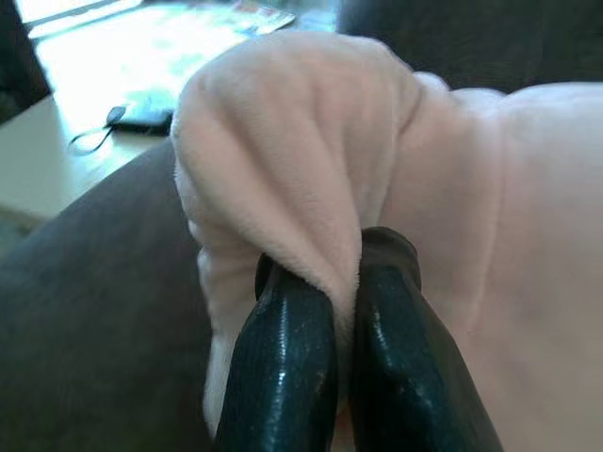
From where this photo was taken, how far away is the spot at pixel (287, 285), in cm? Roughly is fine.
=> roughly 6 cm
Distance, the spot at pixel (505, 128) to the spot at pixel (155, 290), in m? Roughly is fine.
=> roughly 0.22 m
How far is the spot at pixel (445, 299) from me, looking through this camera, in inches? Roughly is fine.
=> roughly 4 in
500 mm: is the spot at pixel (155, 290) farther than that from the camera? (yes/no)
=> no
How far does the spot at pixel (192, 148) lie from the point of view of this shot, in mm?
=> roughly 74 mm
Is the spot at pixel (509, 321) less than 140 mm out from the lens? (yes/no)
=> yes
